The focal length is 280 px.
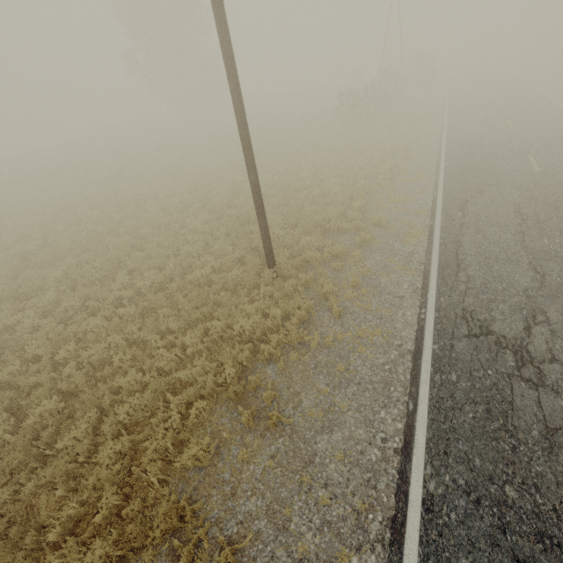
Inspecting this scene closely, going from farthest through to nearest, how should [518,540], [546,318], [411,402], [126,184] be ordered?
[126,184] > [546,318] > [411,402] > [518,540]

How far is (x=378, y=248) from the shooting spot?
967cm

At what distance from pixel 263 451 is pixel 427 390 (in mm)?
3349

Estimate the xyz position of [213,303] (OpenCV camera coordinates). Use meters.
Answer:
(-2.07, 0.65, 8.54)

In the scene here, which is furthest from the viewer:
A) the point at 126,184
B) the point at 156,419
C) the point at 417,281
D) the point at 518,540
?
the point at 126,184

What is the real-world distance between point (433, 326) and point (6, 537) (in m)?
9.10

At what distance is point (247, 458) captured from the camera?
5055 millimetres

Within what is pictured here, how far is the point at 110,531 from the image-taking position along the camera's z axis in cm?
470

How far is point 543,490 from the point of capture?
13.3ft

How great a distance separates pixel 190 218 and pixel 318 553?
12.0m

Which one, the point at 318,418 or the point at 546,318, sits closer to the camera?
the point at 318,418

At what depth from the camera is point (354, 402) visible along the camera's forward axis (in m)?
5.64

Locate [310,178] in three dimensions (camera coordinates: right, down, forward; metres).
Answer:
(1.59, -5.58, 15.19)

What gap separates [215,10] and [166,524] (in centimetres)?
896

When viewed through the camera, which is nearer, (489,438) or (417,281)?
(489,438)

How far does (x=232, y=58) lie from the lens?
19.4 ft

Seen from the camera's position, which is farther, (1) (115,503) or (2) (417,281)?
(2) (417,281)

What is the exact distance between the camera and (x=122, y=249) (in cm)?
1130

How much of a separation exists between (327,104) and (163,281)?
3408 centimetres

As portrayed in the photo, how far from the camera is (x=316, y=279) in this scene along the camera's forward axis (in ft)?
29.0

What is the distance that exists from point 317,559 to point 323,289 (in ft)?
17.7
